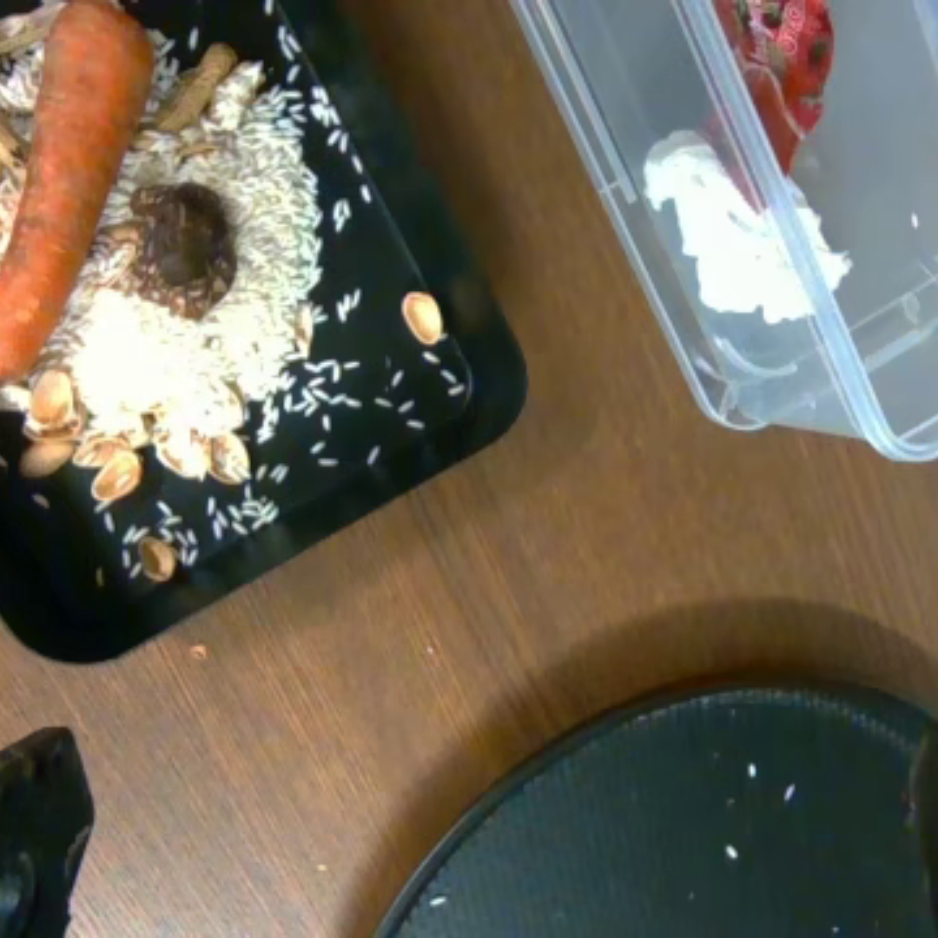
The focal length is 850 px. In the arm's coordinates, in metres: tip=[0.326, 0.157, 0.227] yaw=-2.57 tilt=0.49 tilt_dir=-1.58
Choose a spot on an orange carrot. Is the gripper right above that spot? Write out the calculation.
Orange carrot: at (100, 56)
Spot straight below the gripper: (332, 531)
Gap right in the picture ≈ -0.072 m
Gap up in the picture ≈ 0.151 m
Picture right, in the arm's axes = (cos(yaw), sin(yaw)) = (cos(-2.57), sin(-2.57)) = (-0.841, -0.541)
Picture up, in the arm's axes = (-sin(yaw), cos(yaw)) = (0.541, -0.841)
Move = gap right × picture right + gap up × picture up = -0.072 × (-0.841, -0.541) + 0.151 × (0.541, -0.841) = (0.142, -0.088) m
New position = tip + move = (0.326, 0.157) + (0.142, -0.088) = (0.468, 0.069) m
Distance to move = √(0.142² + (-0.088)²) = 0.167 m
Lined up (within 0.02 m)? 0.167 ≥ 0.02, so no
